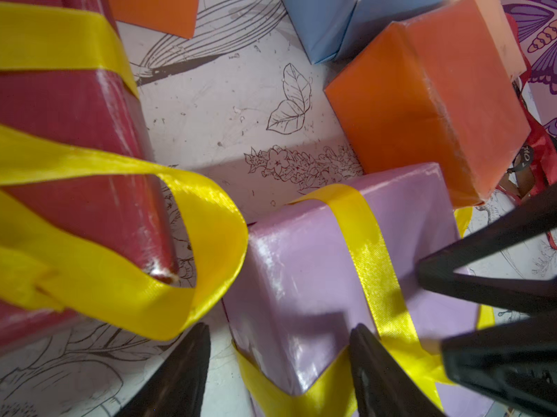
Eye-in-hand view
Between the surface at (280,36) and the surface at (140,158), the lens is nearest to the surface at (140,158).
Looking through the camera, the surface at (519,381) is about seven centimetres away.
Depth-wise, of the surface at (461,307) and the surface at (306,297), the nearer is the surface at (306,297).
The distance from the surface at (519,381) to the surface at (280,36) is twenty-four centimetres.
